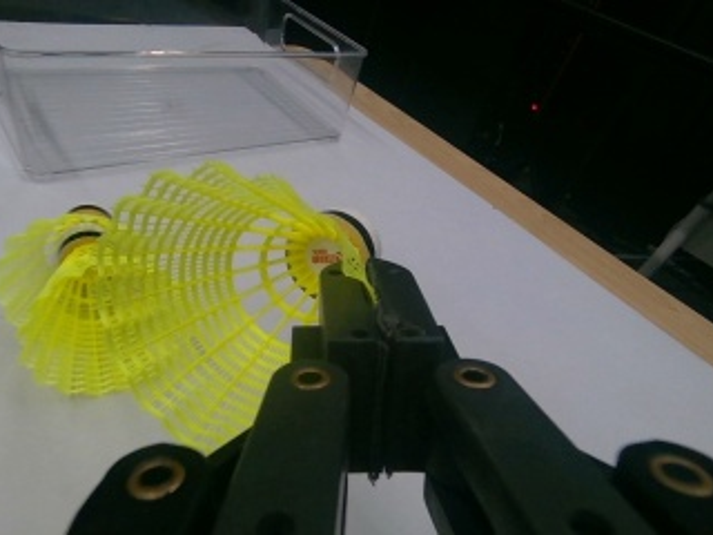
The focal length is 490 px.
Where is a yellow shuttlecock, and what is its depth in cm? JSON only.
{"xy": [43, 268], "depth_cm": 20.6}
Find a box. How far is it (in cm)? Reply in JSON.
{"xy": [134, 83], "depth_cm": 41.6}
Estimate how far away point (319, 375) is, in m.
0.072
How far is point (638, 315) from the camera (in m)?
0.345
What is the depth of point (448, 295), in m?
0.309
